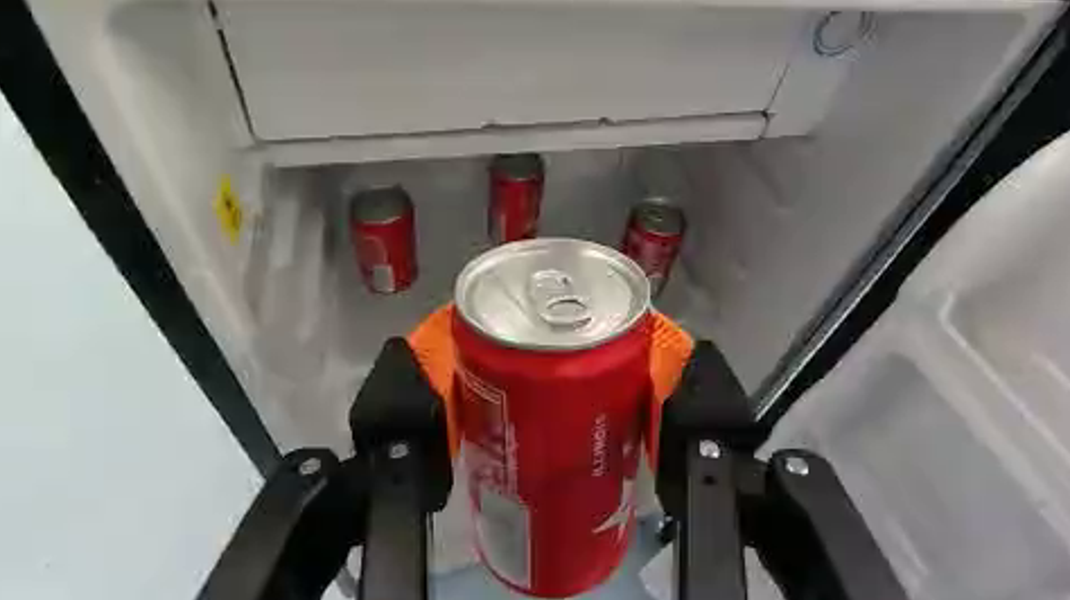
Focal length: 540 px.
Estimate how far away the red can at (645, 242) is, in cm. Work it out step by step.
Physical size ~ 5.7 cm
Edge pixels: (623, 235), (679, 254)
Size in the image = sqrt((679 - 623)**2 + (254 - 235)**2) = 59 px
Distance from the camera = focal length * physical size / size in the image = 540 * 5.7 / 59 = 52.2 cm
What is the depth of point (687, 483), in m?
0.12
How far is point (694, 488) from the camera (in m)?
0.12
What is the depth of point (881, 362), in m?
0.33
